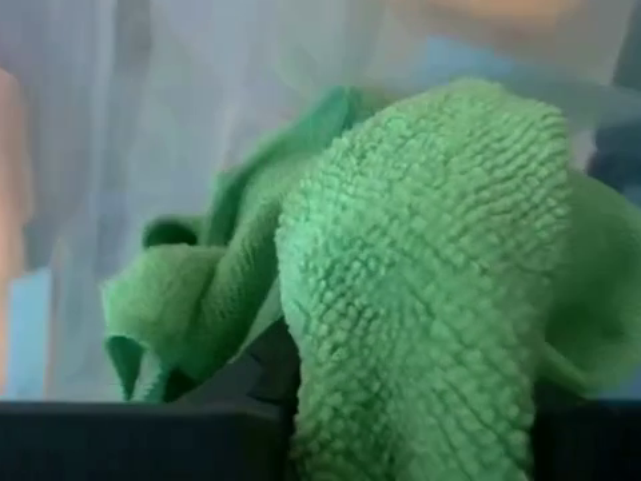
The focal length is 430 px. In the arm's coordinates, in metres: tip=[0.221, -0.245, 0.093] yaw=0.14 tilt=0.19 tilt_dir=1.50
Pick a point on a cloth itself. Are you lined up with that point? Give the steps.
Cloth itself: at (334, 400)
Spot straight below the gripper: (363, 319)
Gap right in the picture ≈ -0.011 m
Gap up in the picture ≈ 0.003 m
Picture right, in the arm's axes = (cos(yaw), sin(yaw)) = (cos(0.14), sin(0.14)) = (0.990, 0.140)
Picture up, in the arm's axes = (-sin(yaw), cos(yaw)) = (-0.140, 0.990)
Move = gap right * picture right + gap up * picture up = -0.011 * (0.990, 0.140) + 0.003 * (-0.140, 0.990) = (-0.011, 0.001) m
New position = tip + move = (0.221, -0.245) + (-0.011, 0.001) = (0.210, -0.244) m
Length of the move = sqrt((-0.011)^2 + 0.001^2) = 0.011 m
Lined up (within 0.02 m)? 0.011 < 0.02, so yes
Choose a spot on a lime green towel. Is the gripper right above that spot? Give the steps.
Lime green towel: at (429, 267)
Spot straight below the gripper: (363, 319)
Gap right in the picture ≈ 0.004 m
Gap up in the picture ≈ 0.023 m
Picture right, in the arm's axes = (cos(yaw), sin(yaw)) = (cos(0.14), sin(0.14)) = (0.990, 0.140)
Picture up, in the arm's axes = (-sin(yaw), cos(yaw)) = (-0.140, 0.990)
Move = gap right * picture right + gap up * picture up = 0.004 * (0.990, 0.140) + 0.023 * (-0.140, 0.990) = (0.001, 0.023) m
New position = tip + move = (0.221, -0.245) + (0.001, 0.023) = (0.222, -0.222) m
Length of the move = sqrt(0.001^2 + 0.023^2) = 0.023 m
Lined up (within 0.02 m)? 0.023 >= 0.02, so no
